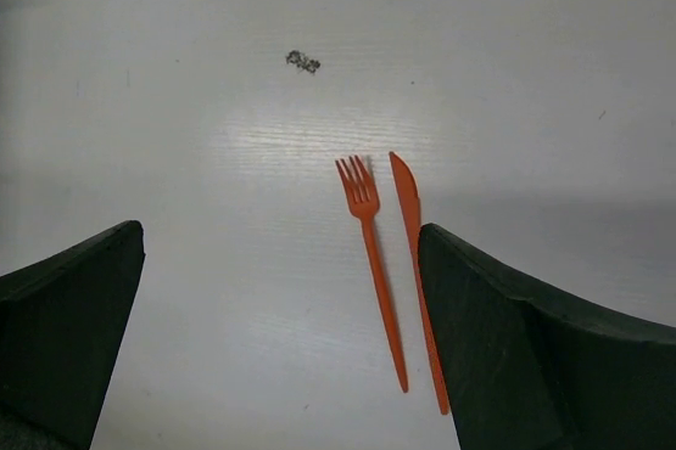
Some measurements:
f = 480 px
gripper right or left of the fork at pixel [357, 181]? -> Left.
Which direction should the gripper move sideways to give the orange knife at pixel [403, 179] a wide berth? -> Left.
